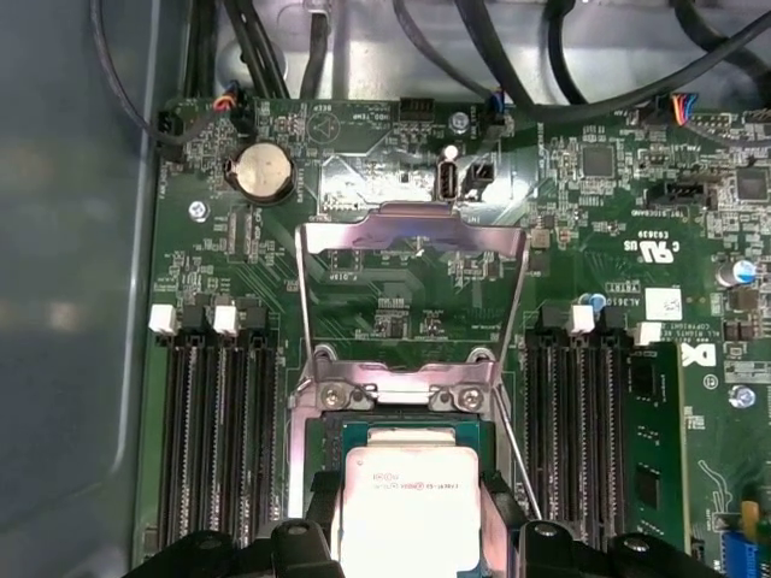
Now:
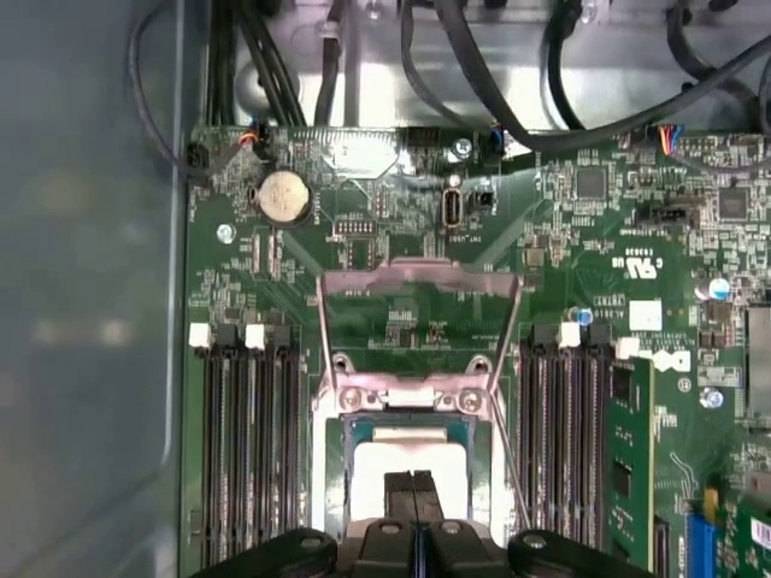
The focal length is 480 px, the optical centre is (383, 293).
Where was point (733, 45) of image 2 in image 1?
[740, 26]
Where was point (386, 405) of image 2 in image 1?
[374, 402]
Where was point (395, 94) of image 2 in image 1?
[386, 72]
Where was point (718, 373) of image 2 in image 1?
[747, 369]
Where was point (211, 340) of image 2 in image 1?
[175, 325]
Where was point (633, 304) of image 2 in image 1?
[649, 291]
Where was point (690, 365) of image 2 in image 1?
[716, 359]
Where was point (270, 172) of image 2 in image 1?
[249, 145]
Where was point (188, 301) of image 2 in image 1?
[153, 286]
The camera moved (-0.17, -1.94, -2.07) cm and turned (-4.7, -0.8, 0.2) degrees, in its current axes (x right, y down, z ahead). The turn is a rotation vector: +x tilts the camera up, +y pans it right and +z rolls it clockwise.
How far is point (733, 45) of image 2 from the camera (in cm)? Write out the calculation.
Same point in image 1: (740, 26)
Lens distortion: small
Corrected for the turn = (740, 26) rotated by (4.7, 0.8, -0.2) degrees = (768, -33)
Parallax in y = -33 − 45 = -78 px
Pixels from centre = -33 − 293 = -326 px
Depth = (focal length × move down − pixels from centre × move ahead) / parallax = (480 × (-1.94) − (-326) × (-2.07)) / (-78) = (-931.2 − 674.82) / (-78) = -1606.02 / (-78) = 20.6 cm
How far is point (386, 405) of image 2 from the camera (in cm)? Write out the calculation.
Same point in image 1: (374, 402)
Lens distortion: small
Corrected for the turn = (374, 402) rotated by (4.7, 0.8, -0.2) degrees = (381, 361)
Parallax in y = 361 − 405 = -44 px
Pixels from centre = 361 − 293 = 68 px
Depth = (focal length × move down − pixels from centre × move ahead) / parallax = (480 × (-1.94) − 68 × (-2.07)) / (-44) = (-931.2 − (-140.76)) / (-44) = -790.44 / (-44) = 18.0 cm
